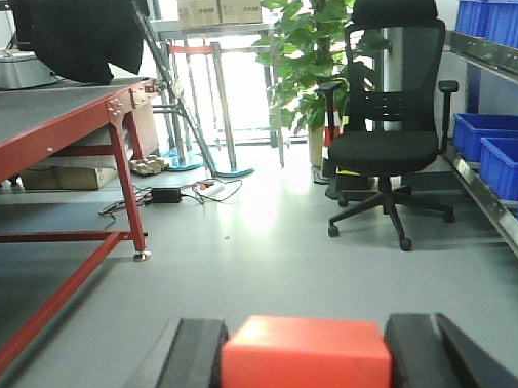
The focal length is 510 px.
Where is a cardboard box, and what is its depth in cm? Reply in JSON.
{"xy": [194, 12], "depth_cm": 311.8}
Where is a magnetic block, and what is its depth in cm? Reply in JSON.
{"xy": [306, 381], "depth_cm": 8.8}
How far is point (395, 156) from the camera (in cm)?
217.4
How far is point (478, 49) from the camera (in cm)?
203.8
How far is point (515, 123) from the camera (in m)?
2.475
